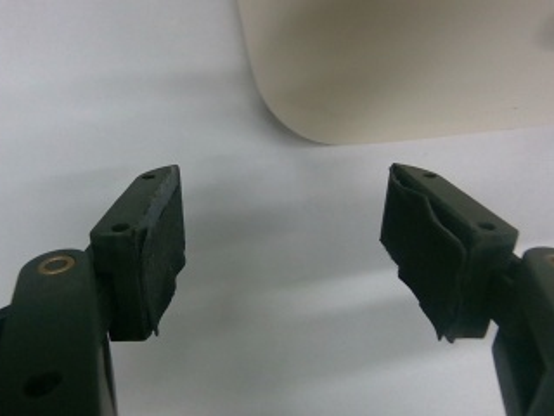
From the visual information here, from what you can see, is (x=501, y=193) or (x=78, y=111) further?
(x=501, y=193)

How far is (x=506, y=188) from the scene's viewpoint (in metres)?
0.17

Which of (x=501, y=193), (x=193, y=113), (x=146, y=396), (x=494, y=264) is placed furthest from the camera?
(x=501, y=193)

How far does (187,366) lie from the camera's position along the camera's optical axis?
0.13 m

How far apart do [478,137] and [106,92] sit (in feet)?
0.53

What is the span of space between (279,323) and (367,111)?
0.08 metres

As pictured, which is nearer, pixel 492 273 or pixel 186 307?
pixel 492 273

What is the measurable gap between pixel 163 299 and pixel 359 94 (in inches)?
3.02

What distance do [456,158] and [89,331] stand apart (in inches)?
6.33

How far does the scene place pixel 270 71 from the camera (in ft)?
0.49

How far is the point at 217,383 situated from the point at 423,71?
118 millimetres

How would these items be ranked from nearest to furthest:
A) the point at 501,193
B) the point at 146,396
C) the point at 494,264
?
the point at 494,264, the point at 146,396, the point at 501,193

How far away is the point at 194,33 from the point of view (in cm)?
15.3

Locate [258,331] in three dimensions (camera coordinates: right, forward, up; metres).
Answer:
(-0.007, 0.138, -0.046)

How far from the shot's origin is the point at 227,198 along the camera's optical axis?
145mm

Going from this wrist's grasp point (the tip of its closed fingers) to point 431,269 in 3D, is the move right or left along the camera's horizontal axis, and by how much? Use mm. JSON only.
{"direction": "right", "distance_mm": 36}

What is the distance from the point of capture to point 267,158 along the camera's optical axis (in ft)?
0.49

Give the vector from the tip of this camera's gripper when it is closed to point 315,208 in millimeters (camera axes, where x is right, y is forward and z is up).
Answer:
(16, 44, -5)

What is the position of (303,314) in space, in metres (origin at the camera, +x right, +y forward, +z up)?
(0.010, 0.143, -0.040)

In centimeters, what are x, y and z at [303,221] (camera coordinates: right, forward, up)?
(1.0, 15.0, -0.5)

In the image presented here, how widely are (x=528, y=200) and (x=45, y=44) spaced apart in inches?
8.40

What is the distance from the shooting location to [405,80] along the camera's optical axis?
0.10 meters

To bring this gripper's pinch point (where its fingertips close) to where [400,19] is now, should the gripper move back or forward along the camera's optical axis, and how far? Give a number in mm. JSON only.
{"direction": "back", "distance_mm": 32}

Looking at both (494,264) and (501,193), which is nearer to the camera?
(494,264)

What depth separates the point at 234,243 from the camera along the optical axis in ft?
0.47

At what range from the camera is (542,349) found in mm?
60

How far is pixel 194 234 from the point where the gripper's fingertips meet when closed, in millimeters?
46
